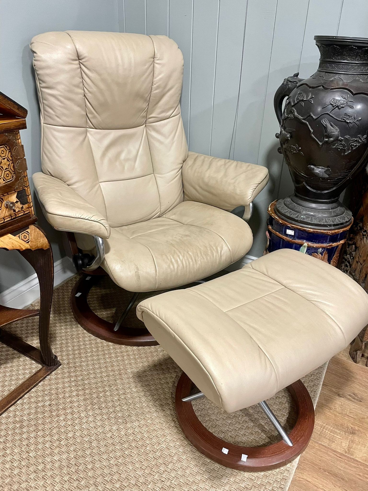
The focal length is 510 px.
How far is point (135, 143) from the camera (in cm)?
198.1
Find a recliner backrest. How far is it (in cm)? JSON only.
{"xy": [113, 119], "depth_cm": 188.7}
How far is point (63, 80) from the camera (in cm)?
172.2
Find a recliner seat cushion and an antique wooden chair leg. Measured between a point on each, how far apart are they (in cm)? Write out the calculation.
Recliner seat cushion: at (175, 247), depth ≈ 171.9 cm
Antique wooden chair leg: at (45, 296), depth ≈ 158.4 cm
Gap across the image ≈ 43.0 cm
Depth gap = 171.9 - 158.4 = 13.5 cm
Straight-line distance = sqrt(gap across the image^2 + depth gap^2) = sqrt(43.0^2 + 13.5^2) = 45.1 cm
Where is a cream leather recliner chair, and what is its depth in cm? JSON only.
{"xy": [133, 168], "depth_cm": 198.6}
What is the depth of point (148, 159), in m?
2.028
